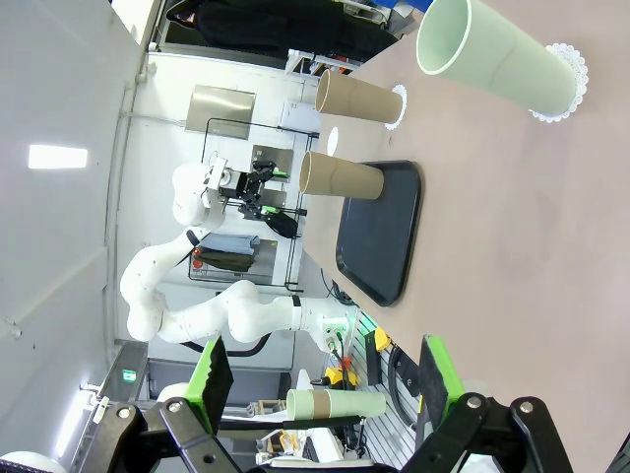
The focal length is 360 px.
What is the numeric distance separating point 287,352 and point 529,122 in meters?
4.615

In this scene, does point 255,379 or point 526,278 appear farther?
point 255,379

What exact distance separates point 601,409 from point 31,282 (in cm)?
297.1

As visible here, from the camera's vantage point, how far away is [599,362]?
0.234m

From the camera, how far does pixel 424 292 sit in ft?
1.744

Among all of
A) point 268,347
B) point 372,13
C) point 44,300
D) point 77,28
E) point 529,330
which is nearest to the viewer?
point 529,330

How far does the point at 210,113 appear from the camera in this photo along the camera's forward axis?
3.968m

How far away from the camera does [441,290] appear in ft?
1.613

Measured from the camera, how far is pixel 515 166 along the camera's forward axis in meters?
0.367

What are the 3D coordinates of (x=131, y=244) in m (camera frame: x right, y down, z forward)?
(-2.208, -0.006, 3.917)

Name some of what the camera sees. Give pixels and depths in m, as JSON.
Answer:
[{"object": "mint cup", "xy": [497, 54], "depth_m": 0.236}]

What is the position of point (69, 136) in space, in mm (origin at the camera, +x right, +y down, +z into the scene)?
(-1976, -872, 2311)

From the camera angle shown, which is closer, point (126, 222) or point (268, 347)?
point (126, 222)

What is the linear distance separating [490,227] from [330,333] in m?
0.791

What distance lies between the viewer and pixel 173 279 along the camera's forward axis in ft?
13.461

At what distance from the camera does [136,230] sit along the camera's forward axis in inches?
154.02

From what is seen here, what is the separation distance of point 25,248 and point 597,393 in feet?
9.216

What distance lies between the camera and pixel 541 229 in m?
0.326
